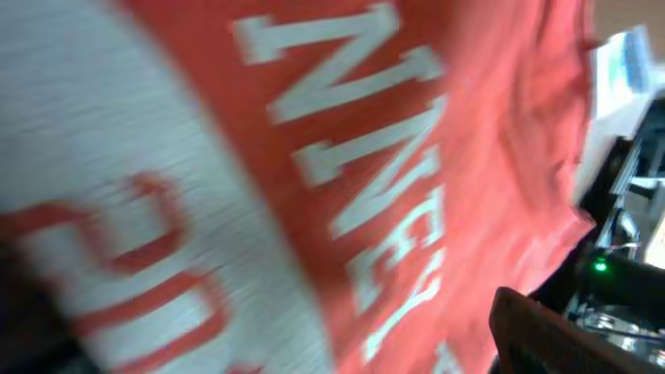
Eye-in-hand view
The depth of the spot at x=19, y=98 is 65 millimetres.
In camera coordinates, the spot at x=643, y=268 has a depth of 328 millimetres.
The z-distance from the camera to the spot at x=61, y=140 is 70 millimetres.
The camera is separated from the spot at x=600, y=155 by 378 millimetres.
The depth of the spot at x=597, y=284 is 341 millimetres.
